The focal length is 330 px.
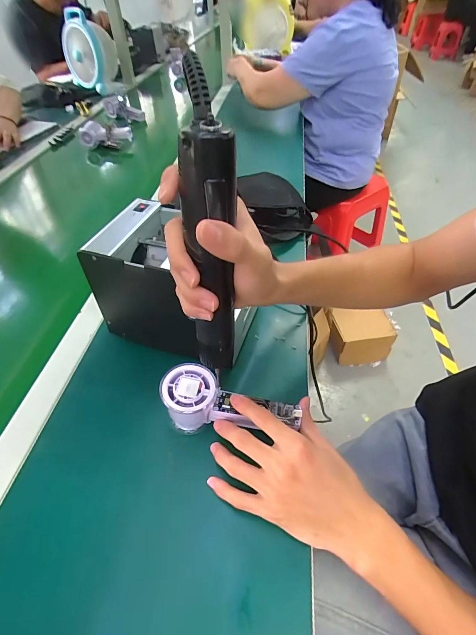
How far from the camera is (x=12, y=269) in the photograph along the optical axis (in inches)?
61.14

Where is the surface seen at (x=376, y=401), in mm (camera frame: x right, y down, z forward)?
(515, 311, 1222)

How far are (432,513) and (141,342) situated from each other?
0.421 meters

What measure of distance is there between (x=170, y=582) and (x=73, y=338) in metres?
0.326

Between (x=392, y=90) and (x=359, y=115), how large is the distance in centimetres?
14.8

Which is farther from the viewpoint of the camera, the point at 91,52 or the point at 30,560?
the point at 91,52

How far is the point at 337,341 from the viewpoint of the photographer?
126.2cm

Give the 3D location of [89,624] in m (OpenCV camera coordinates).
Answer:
(-0.126, 0.261, 0.279)

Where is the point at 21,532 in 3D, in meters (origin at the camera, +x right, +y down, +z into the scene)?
(-0.202, 0.201, 0.307)

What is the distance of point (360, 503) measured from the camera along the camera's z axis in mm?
282

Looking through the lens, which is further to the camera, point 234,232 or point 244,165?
point 244,165

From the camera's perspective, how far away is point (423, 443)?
44.4cm

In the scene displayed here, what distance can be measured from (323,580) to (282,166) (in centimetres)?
125.0

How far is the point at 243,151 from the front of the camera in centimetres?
113.5

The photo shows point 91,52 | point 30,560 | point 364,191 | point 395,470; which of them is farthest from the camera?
point 91,52

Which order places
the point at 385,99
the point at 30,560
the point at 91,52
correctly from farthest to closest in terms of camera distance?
1. the point at 91,52
2. the point at 385,99
3. the point at 30,560

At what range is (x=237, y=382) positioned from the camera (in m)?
0.420

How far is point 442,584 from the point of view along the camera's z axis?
10.41 inches

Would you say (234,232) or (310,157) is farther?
(310,157)

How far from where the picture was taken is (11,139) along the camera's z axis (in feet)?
3.539

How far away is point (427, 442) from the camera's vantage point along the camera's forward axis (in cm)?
44.4

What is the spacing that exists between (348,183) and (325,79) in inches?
14.06

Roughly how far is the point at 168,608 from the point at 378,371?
1214 millimetres
